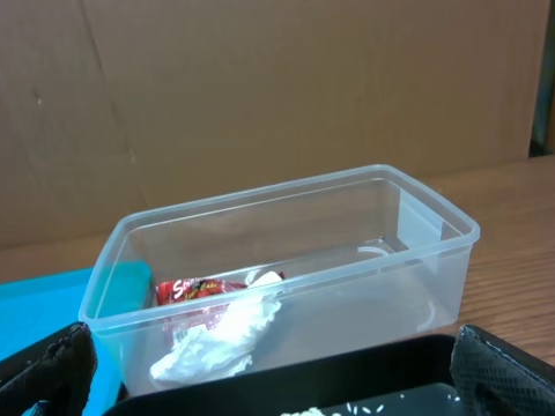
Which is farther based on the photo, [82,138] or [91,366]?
[82,138]

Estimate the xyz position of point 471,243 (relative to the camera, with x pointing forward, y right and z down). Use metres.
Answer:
(0.287, 0.147, 0.027)

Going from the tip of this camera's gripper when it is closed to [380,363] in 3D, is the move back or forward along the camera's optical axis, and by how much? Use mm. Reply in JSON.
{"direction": "forward", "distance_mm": 181}

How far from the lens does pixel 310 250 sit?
1.537ft

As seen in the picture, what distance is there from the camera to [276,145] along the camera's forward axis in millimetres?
596

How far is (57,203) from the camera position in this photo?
596 mm

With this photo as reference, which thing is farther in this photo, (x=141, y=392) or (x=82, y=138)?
(x=82, y=138)

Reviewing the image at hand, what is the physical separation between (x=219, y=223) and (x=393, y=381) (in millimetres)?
244

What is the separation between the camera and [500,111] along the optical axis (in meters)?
0.612

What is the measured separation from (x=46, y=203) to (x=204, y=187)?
0.253 m

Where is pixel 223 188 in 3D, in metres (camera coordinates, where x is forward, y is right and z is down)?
(0.618, -0.089, -0.031)

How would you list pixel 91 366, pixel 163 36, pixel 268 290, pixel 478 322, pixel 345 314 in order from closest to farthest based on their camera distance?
pixel 91 366 → pixel 268 290 → pixel 345 314 → pixel 478 322 → pixel 163 36

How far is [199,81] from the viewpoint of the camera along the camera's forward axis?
54.3 cm

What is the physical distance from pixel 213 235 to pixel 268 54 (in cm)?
27.9

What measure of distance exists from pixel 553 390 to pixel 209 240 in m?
0.397

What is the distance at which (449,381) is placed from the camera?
28.1cm

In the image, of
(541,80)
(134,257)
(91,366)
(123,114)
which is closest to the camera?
(91,366)

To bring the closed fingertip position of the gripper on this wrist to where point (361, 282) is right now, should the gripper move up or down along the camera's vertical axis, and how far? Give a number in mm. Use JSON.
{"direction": "down", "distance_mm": 23}

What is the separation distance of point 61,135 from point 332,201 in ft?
1.360

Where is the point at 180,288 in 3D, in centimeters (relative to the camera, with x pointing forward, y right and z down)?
(36.5, -9.4, 7.8)

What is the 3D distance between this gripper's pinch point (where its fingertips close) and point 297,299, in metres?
0.194

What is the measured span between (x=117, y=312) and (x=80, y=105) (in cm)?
35.6

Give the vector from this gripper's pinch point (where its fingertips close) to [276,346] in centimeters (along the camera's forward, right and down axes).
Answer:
(21.1, 0.1, 7.8)

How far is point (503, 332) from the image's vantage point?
1.060ft

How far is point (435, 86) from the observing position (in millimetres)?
584

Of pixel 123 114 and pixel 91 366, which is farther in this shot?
pixel 123 114

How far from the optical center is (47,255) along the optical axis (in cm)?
57.5
